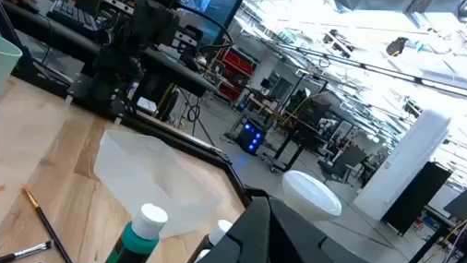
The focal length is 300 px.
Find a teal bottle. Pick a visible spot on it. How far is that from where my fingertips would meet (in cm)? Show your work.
Where the fingertips would meet: at (270, 210), depth ≈ 10.9 cm
Teal bottle: at (136, 244), depth ≈ 26.5 cm
Forward = object depth − fingertip depth = 26.5 − 10.9 = 15.6 cm
Right of the fingertips ≈ -10.4 cm
Down from the fingertips ≈ 5.7 cm
Straight-line distance = √(forward² + right² + down²) = √(15.6² + (-10.4)² + 5.7²) = 19.6 cm
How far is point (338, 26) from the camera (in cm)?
541.0
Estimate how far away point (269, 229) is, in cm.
8.2
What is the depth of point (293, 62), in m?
5.55
